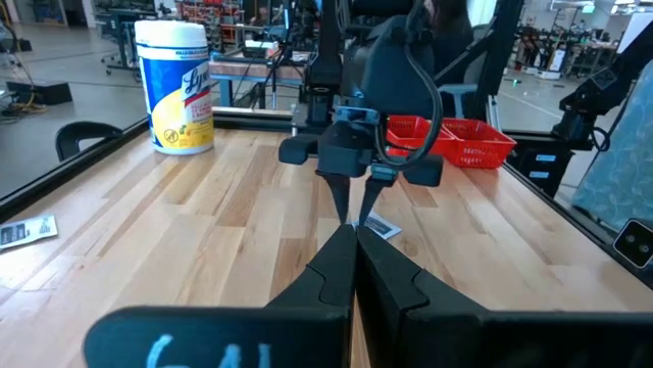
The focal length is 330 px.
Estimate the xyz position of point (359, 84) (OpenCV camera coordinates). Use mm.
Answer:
(25, -85, 274)

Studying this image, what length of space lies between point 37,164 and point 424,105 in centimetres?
286.2

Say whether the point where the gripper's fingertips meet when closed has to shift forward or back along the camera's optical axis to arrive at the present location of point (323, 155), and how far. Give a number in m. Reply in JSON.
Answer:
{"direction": "forward", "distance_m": 0.207}

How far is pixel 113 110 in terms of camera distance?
3.303m

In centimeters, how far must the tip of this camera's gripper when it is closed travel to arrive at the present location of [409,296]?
4.8

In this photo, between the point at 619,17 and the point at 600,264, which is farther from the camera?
the point at 619,17

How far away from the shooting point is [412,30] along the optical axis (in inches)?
10.20

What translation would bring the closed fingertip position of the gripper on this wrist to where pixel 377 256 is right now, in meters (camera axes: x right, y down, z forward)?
(0.002, -0.002, -0.027)

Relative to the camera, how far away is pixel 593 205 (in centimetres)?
252.4

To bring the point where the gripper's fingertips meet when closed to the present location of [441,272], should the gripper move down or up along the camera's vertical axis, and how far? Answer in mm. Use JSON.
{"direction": "down", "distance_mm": 72}

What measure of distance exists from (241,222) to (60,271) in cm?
18.4

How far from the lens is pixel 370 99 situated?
272mm

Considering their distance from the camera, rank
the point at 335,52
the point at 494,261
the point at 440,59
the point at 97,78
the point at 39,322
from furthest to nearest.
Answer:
the point at 97,78 > the point at 440,59 > the point at 335,52 > the point at 494,261 > the point at 39,322

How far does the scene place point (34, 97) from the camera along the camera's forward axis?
325.1 centimetres

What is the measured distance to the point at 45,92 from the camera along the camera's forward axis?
10.673ft

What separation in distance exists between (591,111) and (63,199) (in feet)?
3.325

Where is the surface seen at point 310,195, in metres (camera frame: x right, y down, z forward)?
(-0.027, 0.012, 0.491)

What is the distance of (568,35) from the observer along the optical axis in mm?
4111

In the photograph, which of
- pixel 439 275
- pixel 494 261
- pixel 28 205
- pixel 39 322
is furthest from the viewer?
pixel 28 205

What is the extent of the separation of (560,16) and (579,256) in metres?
5.054

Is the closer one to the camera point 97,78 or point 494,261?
point 494,261

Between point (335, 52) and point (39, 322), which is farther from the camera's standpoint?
point (335, 52)

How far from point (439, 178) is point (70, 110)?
400.3 cm

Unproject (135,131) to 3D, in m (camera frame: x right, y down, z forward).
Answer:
(-0.380, -0.110, 0.643)

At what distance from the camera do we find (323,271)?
0.235 ft

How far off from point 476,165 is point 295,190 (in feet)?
1.164

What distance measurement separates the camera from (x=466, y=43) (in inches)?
28.09
